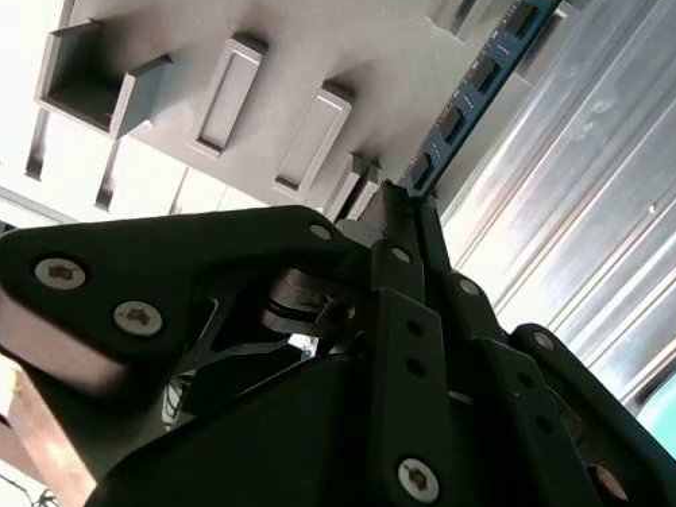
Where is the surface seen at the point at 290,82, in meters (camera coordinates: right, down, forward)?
(-0.023, -0.083, 0.263)

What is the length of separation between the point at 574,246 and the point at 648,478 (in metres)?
0.231

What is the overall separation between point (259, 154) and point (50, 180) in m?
0.125

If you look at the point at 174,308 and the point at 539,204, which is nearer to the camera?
the point at 174,308

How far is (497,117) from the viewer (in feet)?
0.872

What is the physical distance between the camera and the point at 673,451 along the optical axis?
1.087ft

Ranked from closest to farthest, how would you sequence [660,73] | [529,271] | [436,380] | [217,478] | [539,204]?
[217,478] < [436,380] < [660,73] < [539,204] < [529,271]

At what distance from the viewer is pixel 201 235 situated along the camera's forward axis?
0.099 meters

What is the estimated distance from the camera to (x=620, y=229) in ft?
0.972

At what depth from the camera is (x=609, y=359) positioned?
34.2 cm

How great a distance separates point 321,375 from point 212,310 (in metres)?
0.027

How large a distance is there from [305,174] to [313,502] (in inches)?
8.82

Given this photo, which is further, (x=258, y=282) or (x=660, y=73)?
(x=660, y=73)

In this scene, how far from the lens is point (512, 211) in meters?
0.295

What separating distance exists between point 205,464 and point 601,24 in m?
0.265

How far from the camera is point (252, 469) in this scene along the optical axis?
0.216ft

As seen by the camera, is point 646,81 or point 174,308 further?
point 646,81

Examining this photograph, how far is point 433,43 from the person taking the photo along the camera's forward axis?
0.250m

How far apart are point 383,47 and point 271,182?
3.49 inches

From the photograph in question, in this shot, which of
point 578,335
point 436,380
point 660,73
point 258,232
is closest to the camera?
point 436,380

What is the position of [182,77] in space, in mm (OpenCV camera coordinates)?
(-76, -86, 266)

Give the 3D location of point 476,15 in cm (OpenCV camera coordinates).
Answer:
(6.1, -10.4, 23.0)

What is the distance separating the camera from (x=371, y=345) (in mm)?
91
